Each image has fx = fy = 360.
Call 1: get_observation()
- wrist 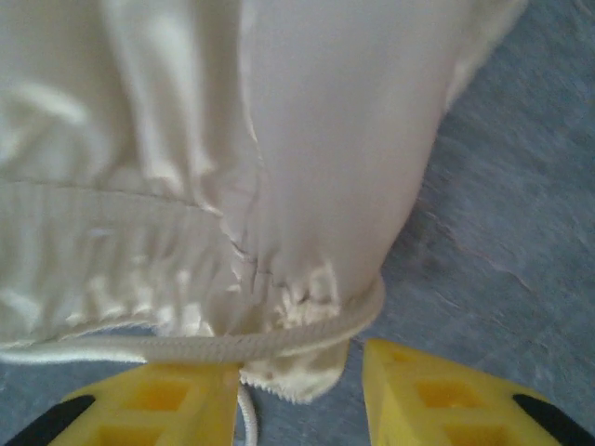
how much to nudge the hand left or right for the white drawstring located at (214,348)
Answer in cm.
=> 1.9 left
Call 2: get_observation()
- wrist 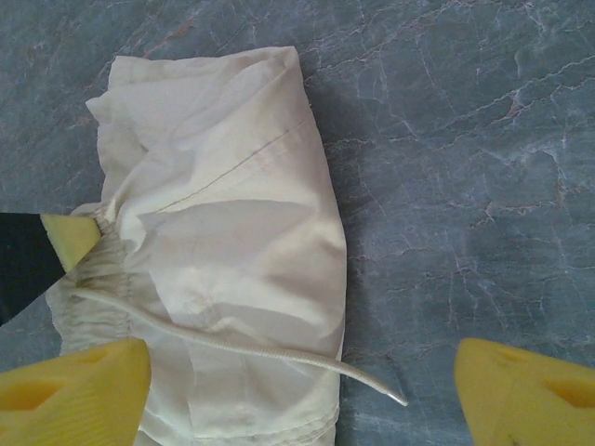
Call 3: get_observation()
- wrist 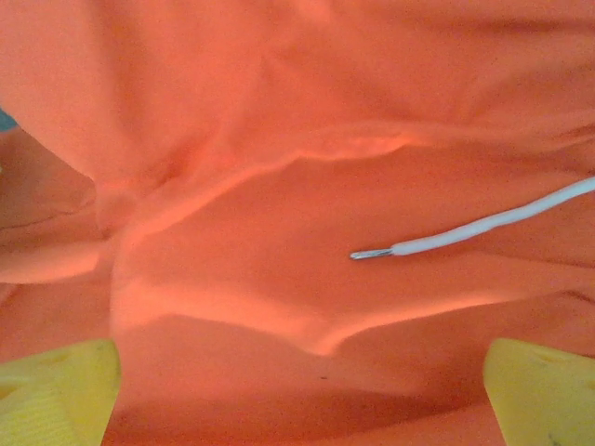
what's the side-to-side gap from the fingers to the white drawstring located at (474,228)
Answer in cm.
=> 7.8 right
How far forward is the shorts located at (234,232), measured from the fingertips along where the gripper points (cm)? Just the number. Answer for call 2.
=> 10.0
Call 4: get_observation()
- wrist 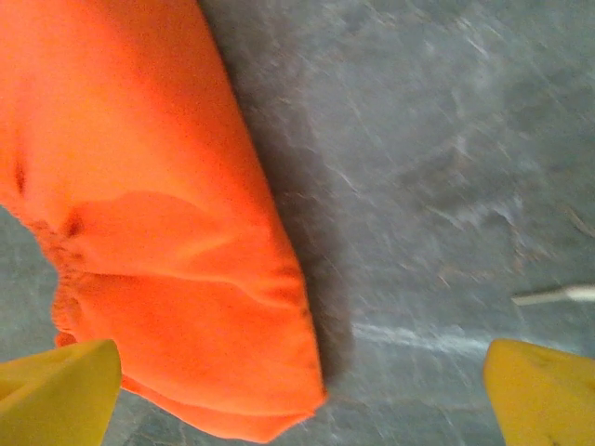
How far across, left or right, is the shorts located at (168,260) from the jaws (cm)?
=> 7.4 left
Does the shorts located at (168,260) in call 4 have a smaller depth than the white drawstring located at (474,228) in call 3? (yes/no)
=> no
